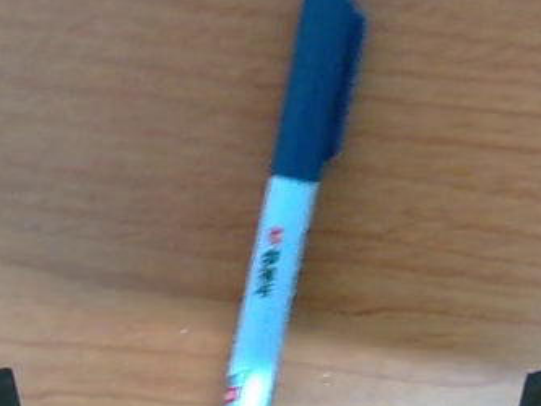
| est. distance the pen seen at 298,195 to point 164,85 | 42mm |
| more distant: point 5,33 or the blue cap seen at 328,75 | point 5,33 |
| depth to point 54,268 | 154mm |
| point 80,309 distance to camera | 153mm |
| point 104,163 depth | 151mm |
